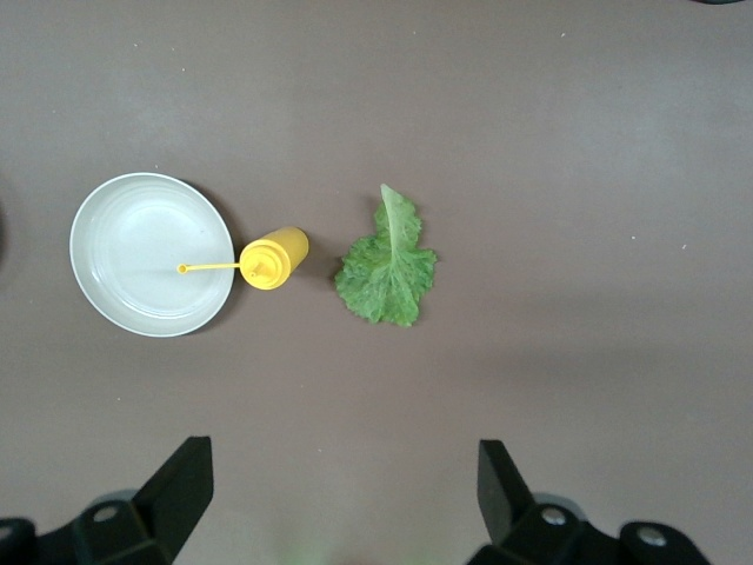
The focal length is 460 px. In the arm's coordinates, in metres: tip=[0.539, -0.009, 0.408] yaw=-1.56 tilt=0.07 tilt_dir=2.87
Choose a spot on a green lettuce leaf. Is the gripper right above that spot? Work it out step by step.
Green lettuce leaf: at (382, 281)
Spot straight below the gripper: (373, 274)
Error right in the image: about 0.012 m
Error up in the image: about -0.009 m
Image right, in the arm's axes = (cos(yaw), sin(yaw)) = (cos(-1.56), sin(-1.56)) = (0.011, -1.000)
Image up, in the arm's axes = (-sin(yaw), cos(yaw)) = (1.000, 0.011)
Move = error right * image right + error up * image up = 0.012 * (0.011, -1.000) + (-0.009) * (1.000, 0.011) = (-0.009, -0.012) m
Goal = tip + move = (0.539, -0.009) + (-0.009, -0.012) = (0.530, -0.021) m
Length of the move = sqrt((-0.009)^2 + (-0.012)^2) = 0.015 m
Lined up (within 0.02 m)? 0.015 < 0.02, so yes
